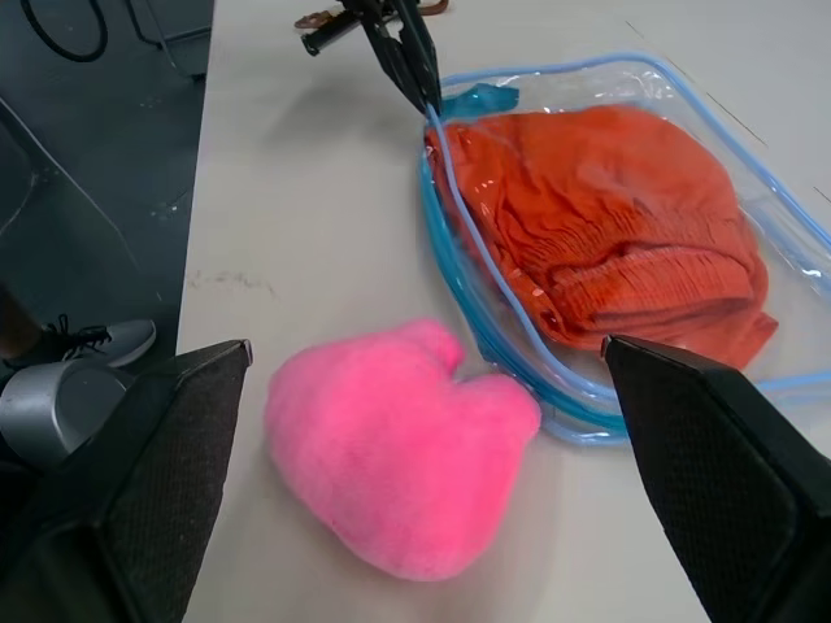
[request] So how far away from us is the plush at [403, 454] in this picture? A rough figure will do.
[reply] about 0.17 m
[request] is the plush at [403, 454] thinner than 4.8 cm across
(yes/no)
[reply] no
